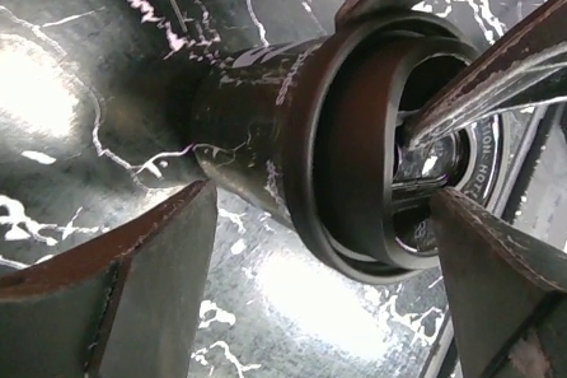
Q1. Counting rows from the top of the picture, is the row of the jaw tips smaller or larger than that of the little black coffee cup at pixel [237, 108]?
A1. Larger

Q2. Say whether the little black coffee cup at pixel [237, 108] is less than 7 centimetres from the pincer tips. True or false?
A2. True

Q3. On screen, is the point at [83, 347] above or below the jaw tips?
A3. Below

